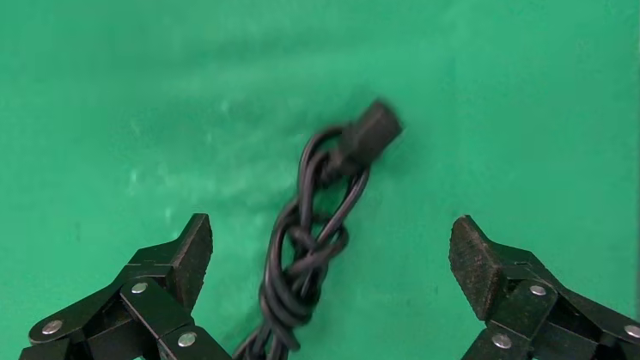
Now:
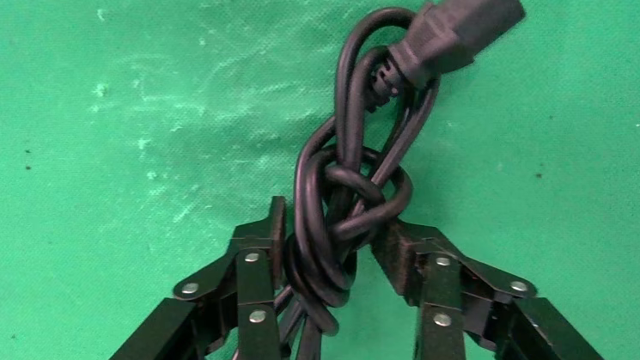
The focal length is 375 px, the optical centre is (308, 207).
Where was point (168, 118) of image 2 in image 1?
[187, 193]
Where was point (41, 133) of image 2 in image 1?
[88, 212]
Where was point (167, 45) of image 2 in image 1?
[184, 143]
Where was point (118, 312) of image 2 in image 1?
hidden
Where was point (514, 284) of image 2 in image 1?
on the gripper
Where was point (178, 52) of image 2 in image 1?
[192, 147]
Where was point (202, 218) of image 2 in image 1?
[215, 265]
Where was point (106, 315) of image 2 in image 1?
hidden
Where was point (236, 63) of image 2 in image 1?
[235, 151]
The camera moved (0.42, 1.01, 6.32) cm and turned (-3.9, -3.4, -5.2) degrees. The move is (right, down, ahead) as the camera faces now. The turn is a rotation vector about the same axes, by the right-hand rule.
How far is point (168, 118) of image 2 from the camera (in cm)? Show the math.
In image 1: (187, 193)
Lens distortion: small
Corrected for the turn = (187, 193) rotated by (3.9, 3.4, 5.2) degrees = (213, 158)
Disparity in x = 213 - 168 = 45 px
Pixels from centre = 213 - 308 = -95 px
Depth = (focal length * move right - pixels from centre * move ahead) / disparity = (375 * 0.42 - (-95) * 6.32) / 45 = (157.5 - (-600.4)) / 45 = 757.9 / 45 = 16.8 cm
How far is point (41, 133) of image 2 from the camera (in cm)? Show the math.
In image 1: (88, 212)
Lens distortion: small
Corrected for the turn = (88, 212) rotated by (3.9, 3.4, 5.2) degrees = (118, 168)
Disparity in x = 118 - 41 = 77 px
Pixels from centre = 118 - 308 = -190 px
Depth = (focal length * move right - pixels from centre * move ahead) / disparity = (375 * 0.42 - (-190) * 6.32) / 77 = (157.5 - (-1200.8)) / 77 = 1358.3 / 77 = 17.6 cm
